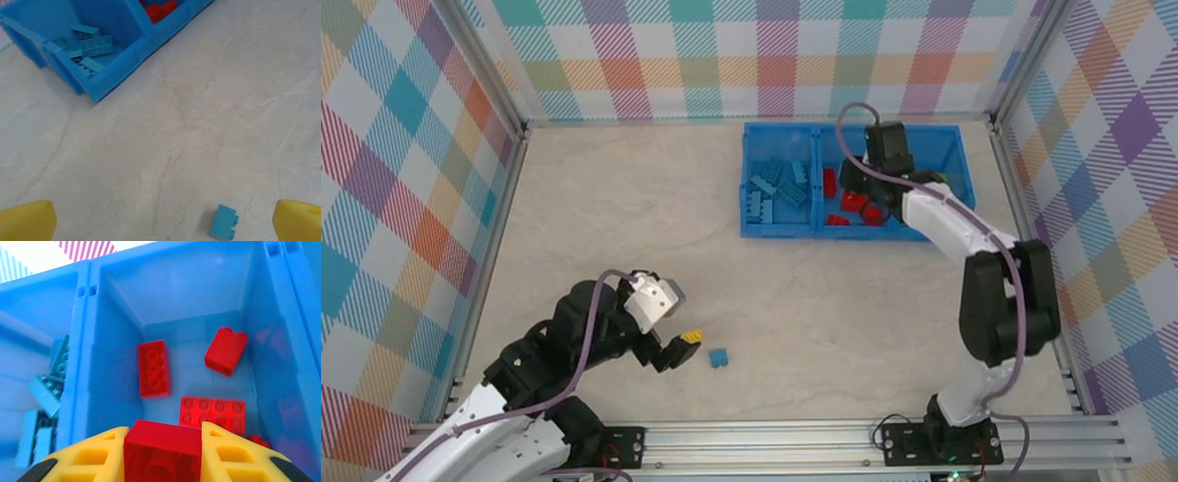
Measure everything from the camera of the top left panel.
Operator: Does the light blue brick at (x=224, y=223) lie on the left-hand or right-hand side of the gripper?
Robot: right
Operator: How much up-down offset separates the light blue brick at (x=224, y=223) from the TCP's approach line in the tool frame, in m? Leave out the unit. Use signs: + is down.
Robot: 0.117
